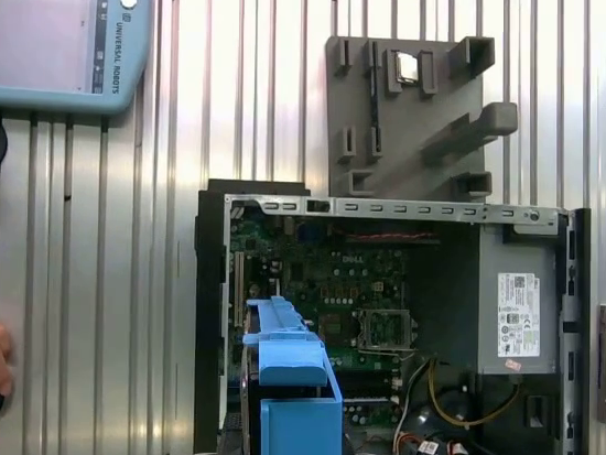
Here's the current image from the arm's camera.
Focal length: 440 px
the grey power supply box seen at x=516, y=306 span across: 5.9 inches
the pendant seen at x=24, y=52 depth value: 18.9 inches
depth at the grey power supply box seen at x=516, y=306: 15.9 inches
